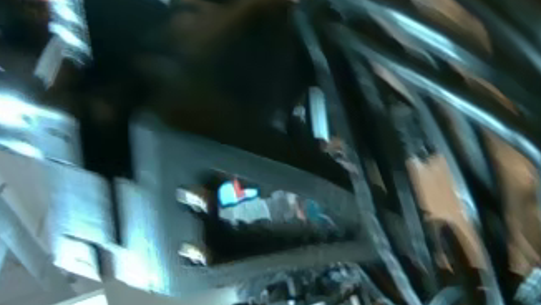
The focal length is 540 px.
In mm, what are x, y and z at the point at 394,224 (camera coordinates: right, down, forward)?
(35, 20, 149)

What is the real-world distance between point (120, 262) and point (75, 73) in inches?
2.18

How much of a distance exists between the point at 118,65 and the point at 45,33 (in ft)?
0.12

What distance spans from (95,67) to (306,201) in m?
0.07

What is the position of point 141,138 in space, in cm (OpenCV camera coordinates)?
(-3.1, -0.4, 13.7)

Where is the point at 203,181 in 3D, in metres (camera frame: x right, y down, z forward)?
(-0.017, 0.008, 0.146)

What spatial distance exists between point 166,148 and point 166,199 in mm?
17

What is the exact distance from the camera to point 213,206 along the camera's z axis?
0.507 feet

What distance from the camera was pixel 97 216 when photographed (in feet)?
0.51

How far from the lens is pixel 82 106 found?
14.4 cm

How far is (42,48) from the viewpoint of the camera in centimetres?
17.2

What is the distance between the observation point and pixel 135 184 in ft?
0.48

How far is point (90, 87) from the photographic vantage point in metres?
0.15

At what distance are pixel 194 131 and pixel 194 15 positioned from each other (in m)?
0.05

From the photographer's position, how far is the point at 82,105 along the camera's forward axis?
5.66 inches

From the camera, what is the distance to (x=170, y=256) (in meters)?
0.16

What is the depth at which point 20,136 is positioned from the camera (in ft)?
0.56

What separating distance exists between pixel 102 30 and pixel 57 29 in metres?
0.03
